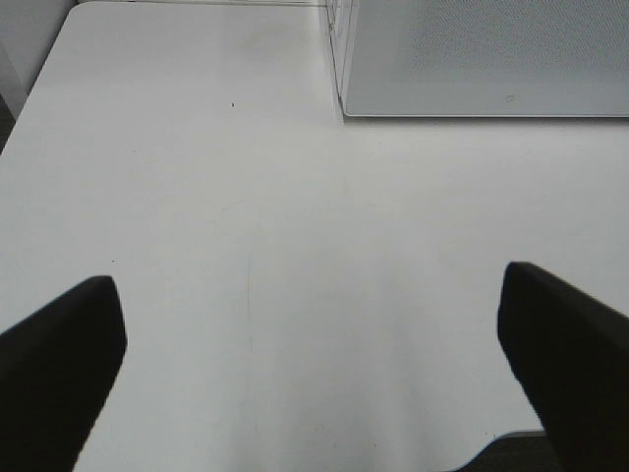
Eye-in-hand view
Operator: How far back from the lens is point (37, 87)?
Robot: That's 557 millimeters.
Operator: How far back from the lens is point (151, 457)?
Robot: That's 328 millimeters.
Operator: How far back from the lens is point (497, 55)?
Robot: That's 478 millimeters.
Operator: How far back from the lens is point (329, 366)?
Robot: That's 371 millimeters.
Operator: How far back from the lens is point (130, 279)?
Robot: That's 409 millimeters.
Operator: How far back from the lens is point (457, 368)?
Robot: That's 376 millimeters.
